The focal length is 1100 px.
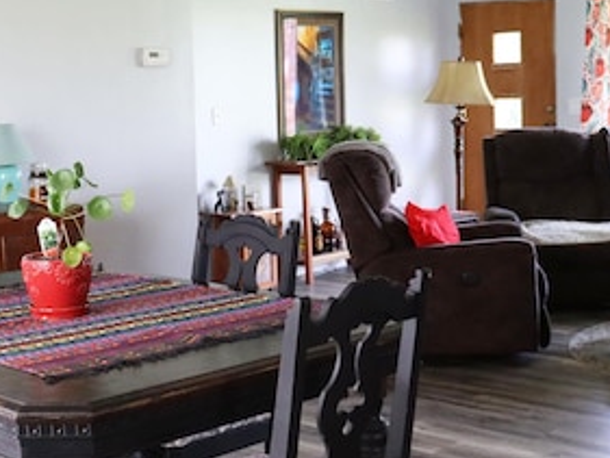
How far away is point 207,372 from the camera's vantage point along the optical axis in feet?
7.34

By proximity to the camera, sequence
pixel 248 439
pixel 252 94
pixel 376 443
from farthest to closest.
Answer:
pixel 252 94 → pixel 248 439 → pixel 376 443

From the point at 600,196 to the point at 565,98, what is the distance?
6.97 feet

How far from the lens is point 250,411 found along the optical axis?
7.53ft

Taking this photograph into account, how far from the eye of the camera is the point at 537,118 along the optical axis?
30.2 feet

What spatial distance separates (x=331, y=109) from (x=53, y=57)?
11.6ft

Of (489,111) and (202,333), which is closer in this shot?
(202,333)

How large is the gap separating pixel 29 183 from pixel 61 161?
9.7 inches

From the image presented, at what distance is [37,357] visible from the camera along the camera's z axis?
2.37 m

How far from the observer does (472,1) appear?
9462 millimetres

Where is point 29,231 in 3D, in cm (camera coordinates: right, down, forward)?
(-113, 1, 448)

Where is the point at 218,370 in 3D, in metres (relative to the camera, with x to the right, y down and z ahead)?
(-0.18, 0.29, 2.26)

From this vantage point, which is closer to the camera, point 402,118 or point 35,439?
point 35,439

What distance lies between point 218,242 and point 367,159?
2146mm

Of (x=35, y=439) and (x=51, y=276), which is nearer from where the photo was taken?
(x=35, y=439)

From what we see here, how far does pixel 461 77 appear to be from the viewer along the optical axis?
7.73 m

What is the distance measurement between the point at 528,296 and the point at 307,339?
3.45 metres

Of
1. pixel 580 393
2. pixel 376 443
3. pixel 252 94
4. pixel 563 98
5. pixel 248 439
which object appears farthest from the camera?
pixel 563 98

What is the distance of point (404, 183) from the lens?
9134 mm

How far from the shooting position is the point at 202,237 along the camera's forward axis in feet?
11.3

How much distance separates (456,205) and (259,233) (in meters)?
6.07

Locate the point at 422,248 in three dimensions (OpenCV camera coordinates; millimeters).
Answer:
(559, 91, 5259)

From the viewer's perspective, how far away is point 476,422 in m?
4.46
